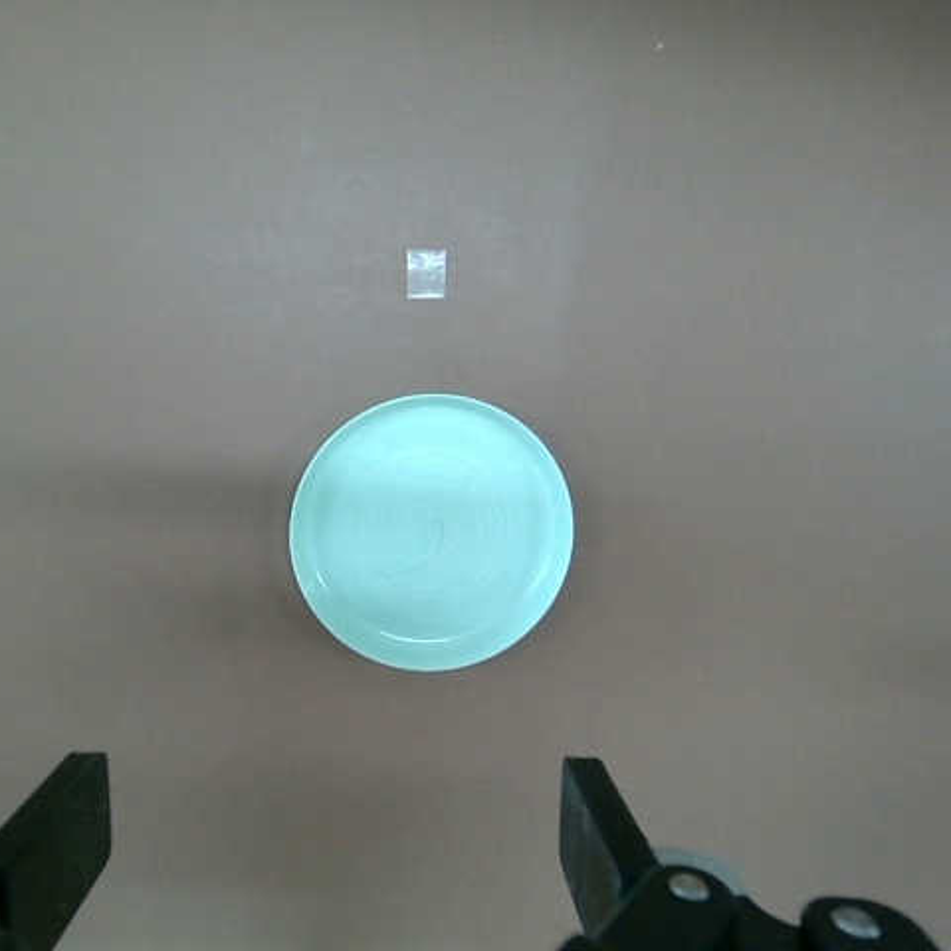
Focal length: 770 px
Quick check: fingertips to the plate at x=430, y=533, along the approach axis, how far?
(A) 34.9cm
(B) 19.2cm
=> A
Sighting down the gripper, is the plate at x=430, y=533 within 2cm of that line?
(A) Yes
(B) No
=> B
